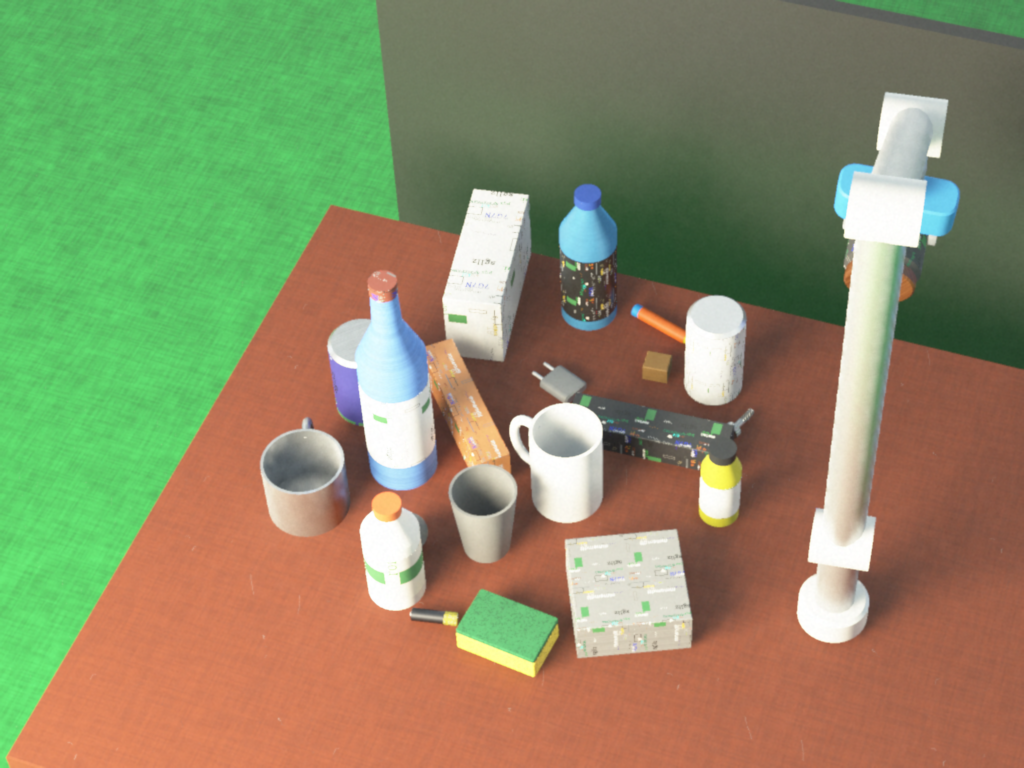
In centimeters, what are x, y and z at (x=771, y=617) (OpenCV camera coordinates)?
(27.5, 24.8, 230.0)

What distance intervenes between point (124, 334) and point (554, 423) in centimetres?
136.2

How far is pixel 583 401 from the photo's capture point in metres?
2.46

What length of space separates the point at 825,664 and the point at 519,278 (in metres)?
0.62

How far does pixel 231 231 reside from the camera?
3.69 m

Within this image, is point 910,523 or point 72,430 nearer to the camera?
point 910,523

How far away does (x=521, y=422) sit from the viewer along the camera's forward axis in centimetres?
236.9

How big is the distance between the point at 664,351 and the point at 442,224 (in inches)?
22.25

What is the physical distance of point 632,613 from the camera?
224.4 centimetres

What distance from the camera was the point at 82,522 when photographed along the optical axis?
129.93 inches

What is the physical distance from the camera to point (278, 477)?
2.42m

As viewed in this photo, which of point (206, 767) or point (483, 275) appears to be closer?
point (206, 767)

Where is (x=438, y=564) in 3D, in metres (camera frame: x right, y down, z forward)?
(-0.080, 0.196, 2.360)

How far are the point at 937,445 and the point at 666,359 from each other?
323 millimetres

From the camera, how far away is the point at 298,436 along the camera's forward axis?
2397 mm

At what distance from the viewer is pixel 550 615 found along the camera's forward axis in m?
2.27
